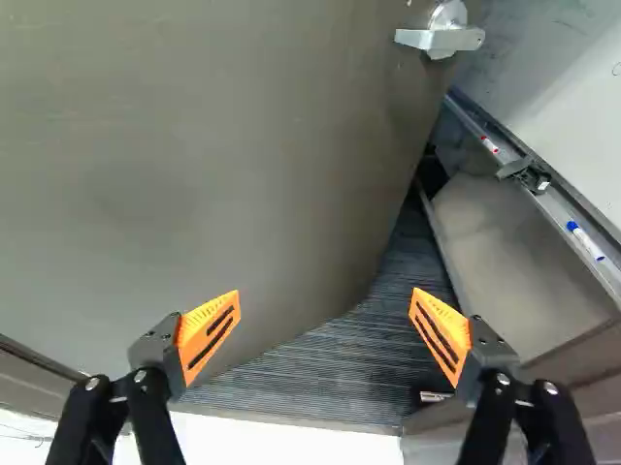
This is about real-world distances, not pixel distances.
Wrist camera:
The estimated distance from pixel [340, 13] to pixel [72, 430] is 45.8 cm.
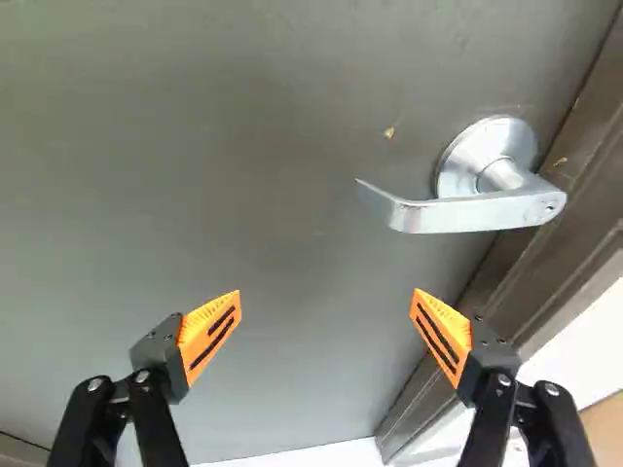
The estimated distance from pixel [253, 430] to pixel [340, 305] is 52.3 cm.
